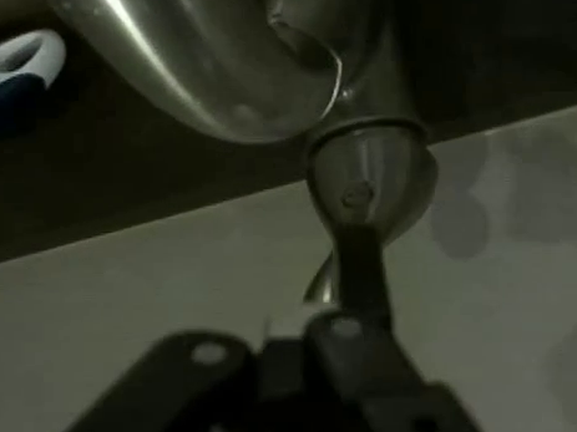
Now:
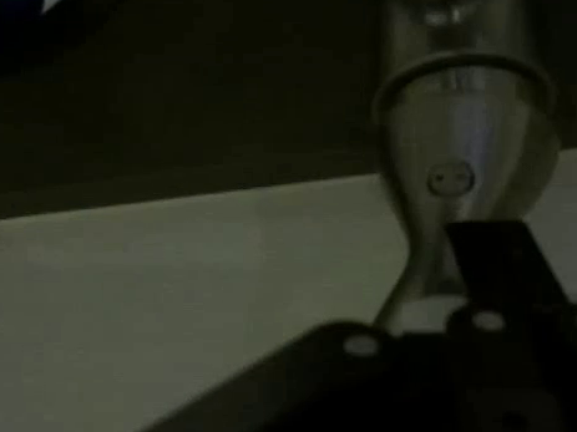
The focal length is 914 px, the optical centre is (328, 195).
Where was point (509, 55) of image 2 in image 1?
[392, 116]
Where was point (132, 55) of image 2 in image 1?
[120, 103]
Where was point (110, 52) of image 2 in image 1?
[102, 103]
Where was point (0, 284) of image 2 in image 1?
[53, 302]
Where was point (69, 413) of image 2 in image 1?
hidden
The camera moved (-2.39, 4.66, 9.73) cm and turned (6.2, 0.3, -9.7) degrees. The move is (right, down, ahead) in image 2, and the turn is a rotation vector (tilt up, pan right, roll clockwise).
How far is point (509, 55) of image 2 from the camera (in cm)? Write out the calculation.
Match in image 1: (392, 116)
Lens distortion: small
Without the rotation = (392, 116) rotated by (-6.2, -0.3, 9.7) degrees = (391, 226)
Shift in y = 226 - 55 = 171 px
Pixels from centre = 226 - 195 = 31 px
Depth = (focal length * move down - pixels from centre * move ahead) / shift = (914 * 4.66 - 31 * 9.73) / 171 = (4259.24 - 301.63) / 171 = 3957.61 / 171 = 23.1 cm
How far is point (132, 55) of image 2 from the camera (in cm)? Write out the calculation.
Match in image 1: (120, 103)
Lens distortion: small
Without the rotation = (120, 103) rotated by (-6.2, -0.3, 9.7) degrees = (127, 168)
Shift in y = 168 - 55 = 113 px
Pixels from centre = 168 - 195 = -27 px
Depth = (focal length * move down - pixels from centre * move ahead) / shift = (914 * 4.66 - (-27) * 9.73) / 113 = (4259.24 - (-262.71)) / 113 = 4521.95 / 113 = 40.0 cm
